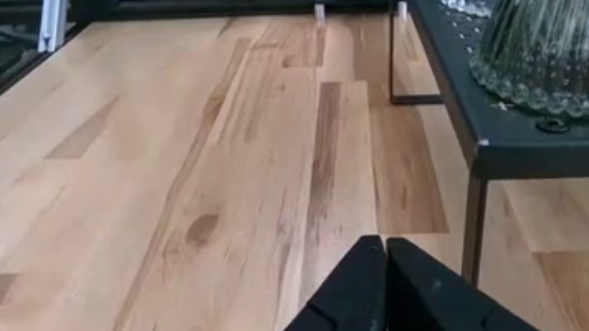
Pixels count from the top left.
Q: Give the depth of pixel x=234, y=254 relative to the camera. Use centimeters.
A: 32.3 cm.
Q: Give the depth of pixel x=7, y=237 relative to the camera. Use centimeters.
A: 35.6 cm.
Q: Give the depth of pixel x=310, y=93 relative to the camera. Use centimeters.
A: 50.3 cm.
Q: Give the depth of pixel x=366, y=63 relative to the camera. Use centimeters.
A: 55.2 cm.
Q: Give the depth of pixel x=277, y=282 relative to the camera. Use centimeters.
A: 29.8 cm.
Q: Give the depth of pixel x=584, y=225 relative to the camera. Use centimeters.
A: 31.2 cm.
